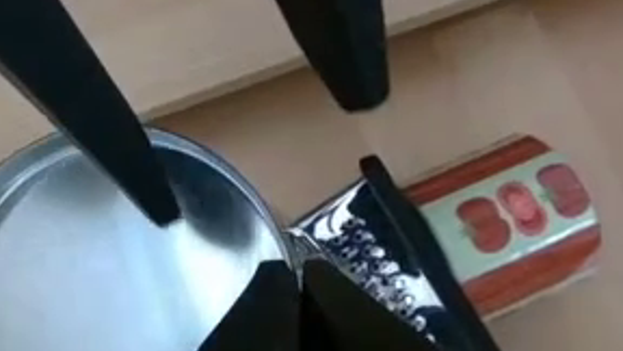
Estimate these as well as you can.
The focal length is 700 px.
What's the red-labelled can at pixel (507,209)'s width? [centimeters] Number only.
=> 5.5
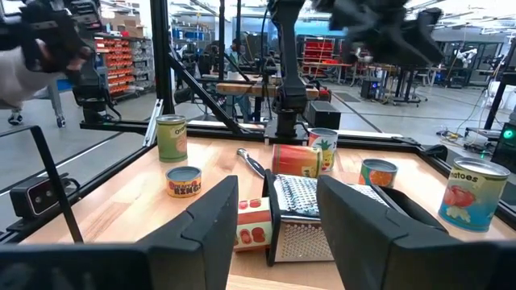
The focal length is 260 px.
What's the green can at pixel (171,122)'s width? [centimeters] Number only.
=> 6.3
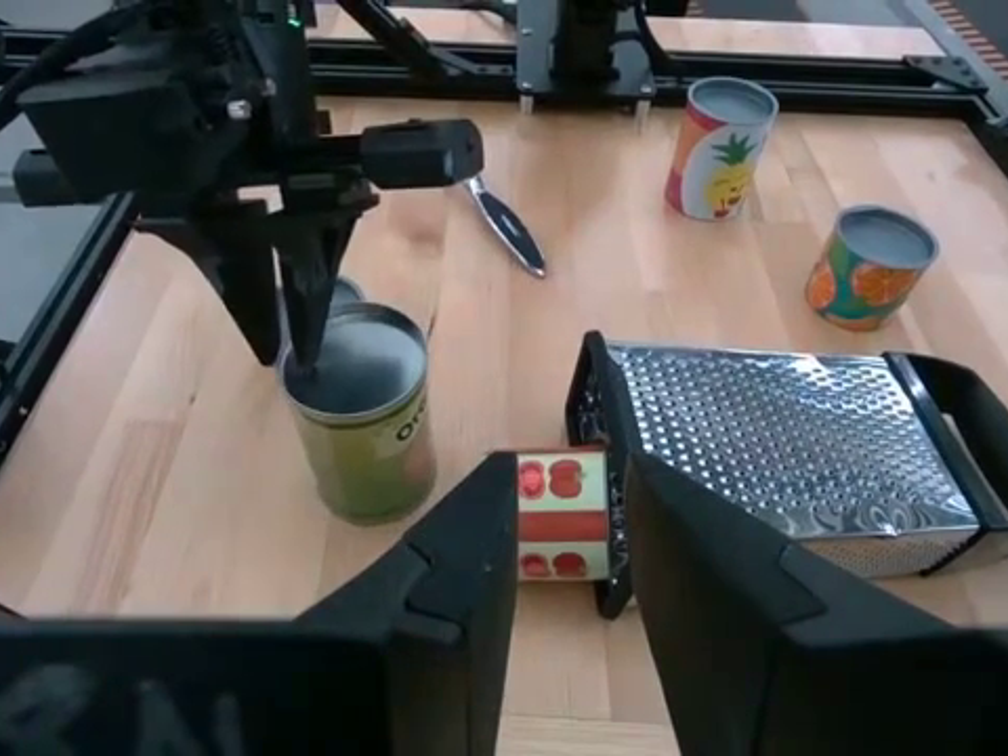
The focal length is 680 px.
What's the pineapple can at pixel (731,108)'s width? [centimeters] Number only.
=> 5.8
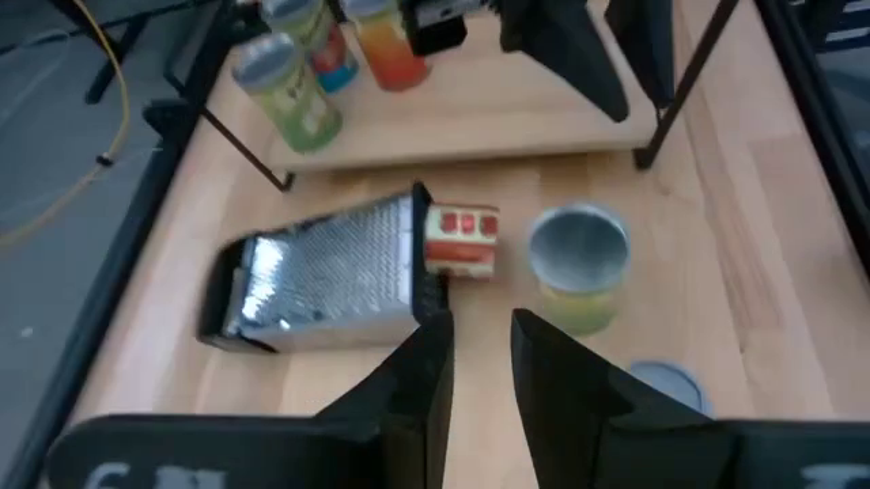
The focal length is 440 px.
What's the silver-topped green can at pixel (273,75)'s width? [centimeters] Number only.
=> 5.8
